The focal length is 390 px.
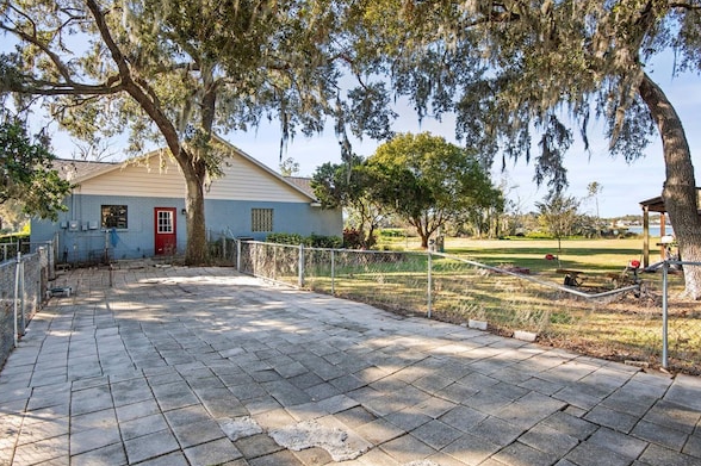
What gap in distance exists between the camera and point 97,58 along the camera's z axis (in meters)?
11.1

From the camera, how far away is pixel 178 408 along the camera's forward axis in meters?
2.81

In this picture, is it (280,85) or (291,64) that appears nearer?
(291,64)

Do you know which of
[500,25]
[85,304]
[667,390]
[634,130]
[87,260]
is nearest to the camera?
[667,390]

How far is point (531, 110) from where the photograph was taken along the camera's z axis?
837 centimetres

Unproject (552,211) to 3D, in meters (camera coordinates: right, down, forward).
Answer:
(8.88, -0.95, 17.24)

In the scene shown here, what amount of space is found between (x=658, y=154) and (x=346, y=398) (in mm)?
9649

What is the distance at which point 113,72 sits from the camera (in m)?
11.0

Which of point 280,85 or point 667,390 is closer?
point 667,390

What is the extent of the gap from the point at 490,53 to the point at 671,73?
377cm

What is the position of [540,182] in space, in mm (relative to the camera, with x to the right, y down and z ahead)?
(4705, -1242, 9701)

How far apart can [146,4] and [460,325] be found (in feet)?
26.4

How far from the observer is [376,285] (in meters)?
8.47

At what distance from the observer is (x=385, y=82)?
395 inches

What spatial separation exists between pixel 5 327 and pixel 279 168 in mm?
35252

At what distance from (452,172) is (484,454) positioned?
18781 mm

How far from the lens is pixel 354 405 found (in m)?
2.87

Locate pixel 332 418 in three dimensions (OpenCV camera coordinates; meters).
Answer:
(-0.13, 1.27, 2.68)

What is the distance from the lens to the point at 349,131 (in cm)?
1048

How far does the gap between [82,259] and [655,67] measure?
16.9m

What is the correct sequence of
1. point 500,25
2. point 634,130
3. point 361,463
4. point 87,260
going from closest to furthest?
point 361,463 < point 500,25 < point 634,130 < point 87,260

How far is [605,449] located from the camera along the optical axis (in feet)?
7.43

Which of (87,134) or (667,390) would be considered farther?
(87,134)
